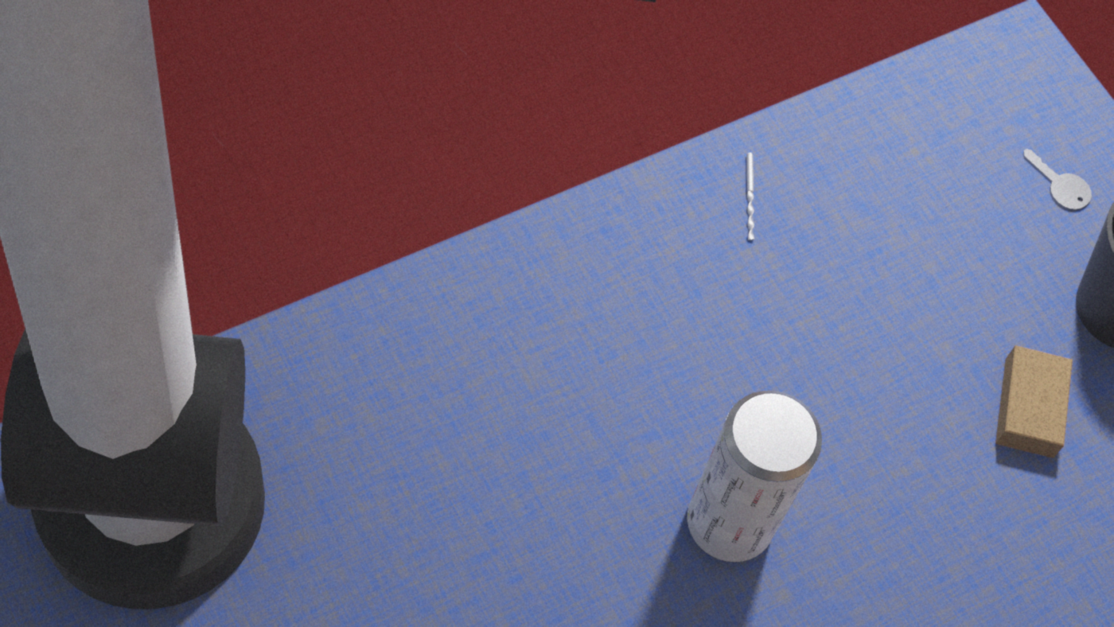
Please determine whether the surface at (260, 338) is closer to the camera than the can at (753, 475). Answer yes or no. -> no
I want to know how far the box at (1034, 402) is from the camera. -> 43.0 in
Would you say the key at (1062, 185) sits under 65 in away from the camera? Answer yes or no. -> yes
